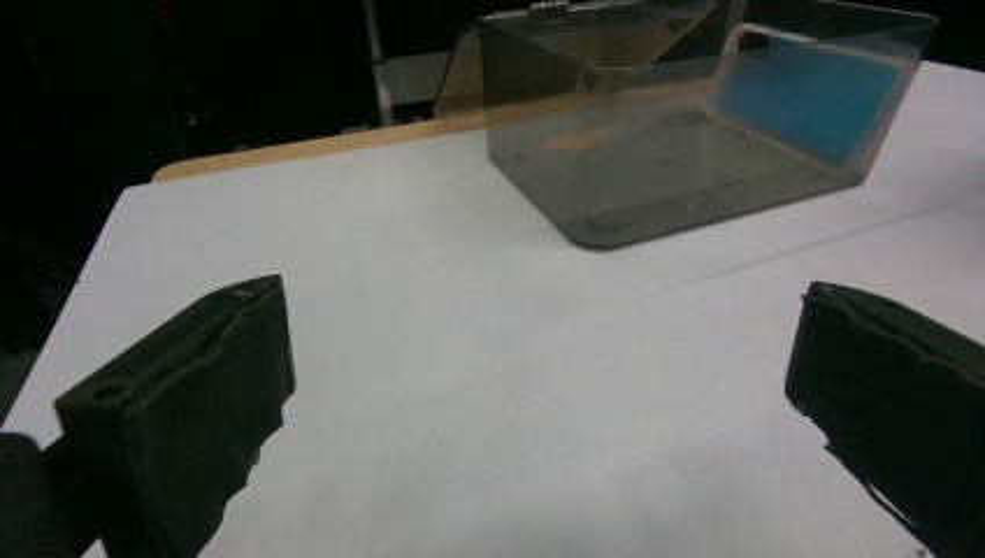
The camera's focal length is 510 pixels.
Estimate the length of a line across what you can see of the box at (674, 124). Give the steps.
Physical size: about 25.3 cm
Endpoints: (486, 124), (890, 124)
Size in the image = 890 - 486 = 404 px
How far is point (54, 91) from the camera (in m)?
1.152
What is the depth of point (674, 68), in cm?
22.8
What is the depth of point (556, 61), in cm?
24.7
